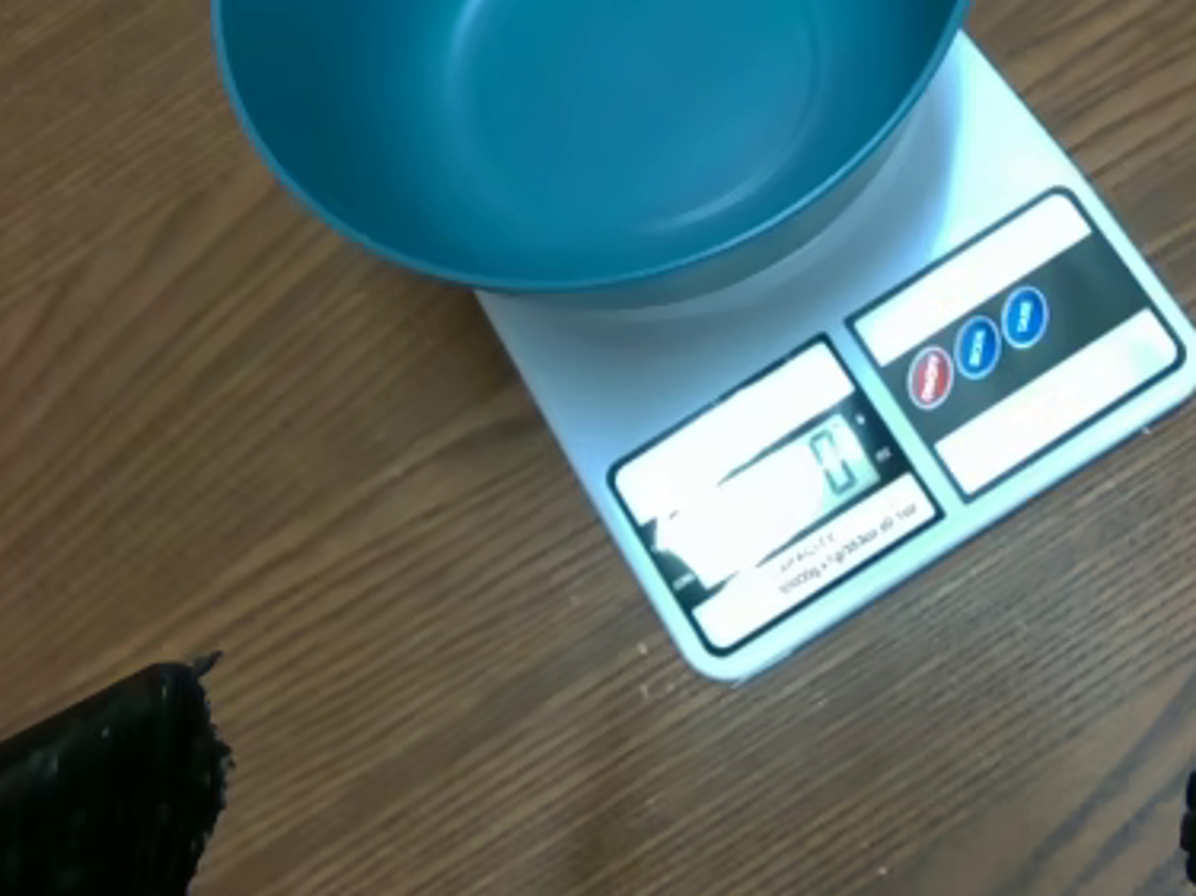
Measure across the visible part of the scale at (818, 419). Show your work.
Real span ~ 15.2 cm
Edges: (594, 499), (1099, 200)
Span in the image = sqrt((1099 - 594)**2 + (499 - 200)**2) = 587 px
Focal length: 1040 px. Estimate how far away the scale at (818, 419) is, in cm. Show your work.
Distance from the camera = focal length * real span / span in the image = 1040 * 15.2 / 587 = 26.9 cm
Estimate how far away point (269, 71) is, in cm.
23.0
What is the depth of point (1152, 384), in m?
0.258
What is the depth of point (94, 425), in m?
0.318
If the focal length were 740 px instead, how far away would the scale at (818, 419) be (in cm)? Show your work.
Distance from the camera = focal length * real span / span in the image = 740 * 15.2 / 587 = 19.2 cm
